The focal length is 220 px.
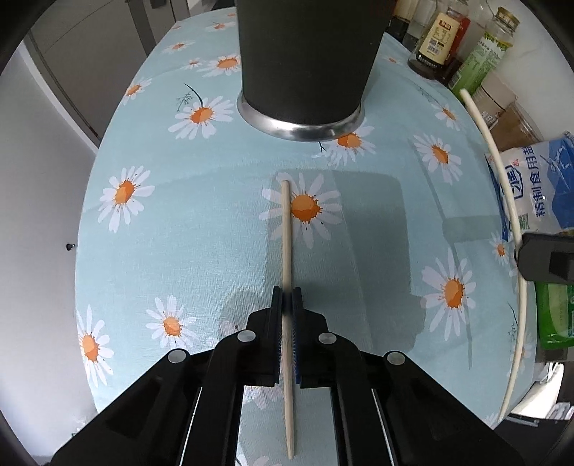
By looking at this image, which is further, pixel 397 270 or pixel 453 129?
pixel 453 129

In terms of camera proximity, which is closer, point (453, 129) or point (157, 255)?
point (157, 255)

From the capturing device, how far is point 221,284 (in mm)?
130

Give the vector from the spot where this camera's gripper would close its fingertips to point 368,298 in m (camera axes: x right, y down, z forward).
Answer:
(0.051, 0.002, 0.001)

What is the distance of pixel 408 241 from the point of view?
143mm

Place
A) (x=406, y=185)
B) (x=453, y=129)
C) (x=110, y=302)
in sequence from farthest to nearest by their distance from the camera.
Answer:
1. (x=453, y=129)
2. (x=406, y=185)
3. (x=110, y=302)

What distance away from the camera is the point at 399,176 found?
0.16 meters

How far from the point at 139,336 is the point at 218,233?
0.09m

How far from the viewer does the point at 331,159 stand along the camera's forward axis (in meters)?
0.16

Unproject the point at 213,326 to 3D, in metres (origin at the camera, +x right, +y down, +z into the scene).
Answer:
(-0.045, 0.052, 0.122)

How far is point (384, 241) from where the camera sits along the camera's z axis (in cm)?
14.2

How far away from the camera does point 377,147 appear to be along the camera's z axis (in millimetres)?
167

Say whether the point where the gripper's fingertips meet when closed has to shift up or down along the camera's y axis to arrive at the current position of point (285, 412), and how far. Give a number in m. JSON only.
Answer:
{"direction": "down", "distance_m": 0.073}

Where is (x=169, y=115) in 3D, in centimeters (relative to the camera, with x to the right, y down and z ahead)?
(-11.8, -12.4, 17.3)

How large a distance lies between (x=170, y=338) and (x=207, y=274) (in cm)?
5.0

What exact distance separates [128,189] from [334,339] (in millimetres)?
185

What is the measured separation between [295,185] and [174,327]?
0.414ft

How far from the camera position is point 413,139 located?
174 mm

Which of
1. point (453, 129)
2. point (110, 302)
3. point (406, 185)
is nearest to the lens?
point (110, 302)

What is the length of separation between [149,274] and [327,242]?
0.12 m

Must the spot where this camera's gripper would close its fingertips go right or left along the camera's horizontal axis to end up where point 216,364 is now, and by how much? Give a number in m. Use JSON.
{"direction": "left", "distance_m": 0.024}

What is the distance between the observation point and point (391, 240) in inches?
5.62

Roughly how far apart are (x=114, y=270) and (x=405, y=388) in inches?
7.31

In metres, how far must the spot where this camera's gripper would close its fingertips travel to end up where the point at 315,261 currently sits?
0.03

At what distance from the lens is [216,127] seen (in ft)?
0.55

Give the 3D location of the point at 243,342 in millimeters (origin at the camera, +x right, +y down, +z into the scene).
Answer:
(-17, 39, 76)

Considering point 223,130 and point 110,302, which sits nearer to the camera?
point 110,302
